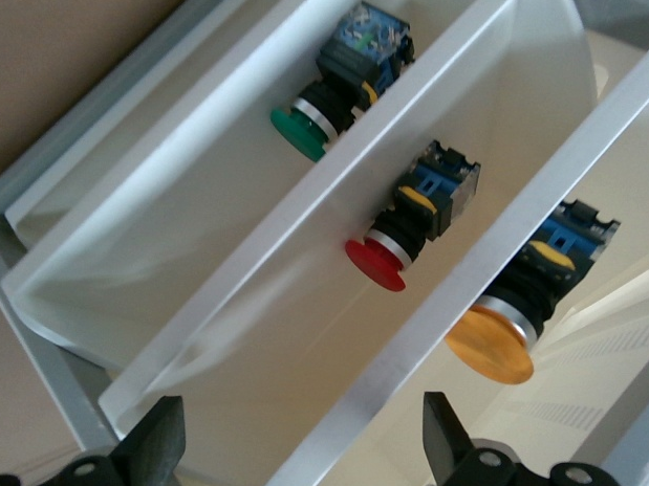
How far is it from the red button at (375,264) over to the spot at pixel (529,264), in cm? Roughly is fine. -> 7 cm
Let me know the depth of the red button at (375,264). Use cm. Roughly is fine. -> 20 cm
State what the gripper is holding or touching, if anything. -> The gripper isn't visibly holding or touching anything.
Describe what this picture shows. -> Three push-button switches with green, red and orange-yellow caps sit in white bins, with a gripper's two black fingers at the bottom edge.
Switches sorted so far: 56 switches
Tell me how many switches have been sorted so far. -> 56 switches have been sorted so far.
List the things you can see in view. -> I can see a green push button, a red push button, an orange-yellow push button, white bins and two black gripper fingers.
